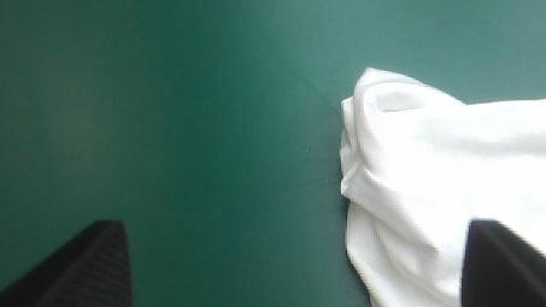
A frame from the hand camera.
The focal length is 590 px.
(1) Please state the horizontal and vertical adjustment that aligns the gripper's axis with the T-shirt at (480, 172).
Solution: right 13.0 centimetres, down 11.9 centimetres
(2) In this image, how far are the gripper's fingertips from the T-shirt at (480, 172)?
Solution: ~32.1 centimetres
